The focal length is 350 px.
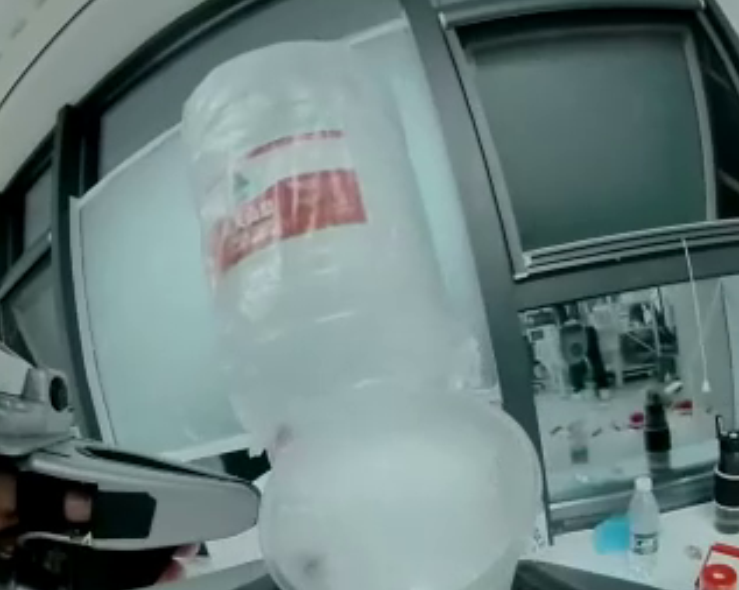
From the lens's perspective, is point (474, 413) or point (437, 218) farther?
point (437, 218)

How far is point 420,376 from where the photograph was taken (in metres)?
0.34

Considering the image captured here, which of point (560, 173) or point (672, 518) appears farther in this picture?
point (560, 173)

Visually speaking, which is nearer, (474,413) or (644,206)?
(474,413)

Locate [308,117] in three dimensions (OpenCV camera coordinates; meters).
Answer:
(-0.060, -0.173, 0.346)

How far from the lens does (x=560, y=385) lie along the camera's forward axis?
3.474 ft

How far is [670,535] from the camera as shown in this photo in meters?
0.52

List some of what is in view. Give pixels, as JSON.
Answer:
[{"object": "cup", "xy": [397, 507]}]

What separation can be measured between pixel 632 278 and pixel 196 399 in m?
1.41

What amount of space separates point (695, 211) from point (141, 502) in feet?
4.61

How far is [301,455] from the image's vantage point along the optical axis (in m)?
0.08

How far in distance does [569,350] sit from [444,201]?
0.65 metres

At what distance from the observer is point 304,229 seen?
32.4 cm

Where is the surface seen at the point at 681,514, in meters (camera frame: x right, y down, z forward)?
(0.811, 0.520, 0.573)

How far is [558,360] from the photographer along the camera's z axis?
1.07m

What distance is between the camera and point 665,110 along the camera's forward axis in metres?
0.90

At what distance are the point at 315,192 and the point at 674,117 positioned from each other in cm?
126.3

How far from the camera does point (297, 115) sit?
34.6 centimetres
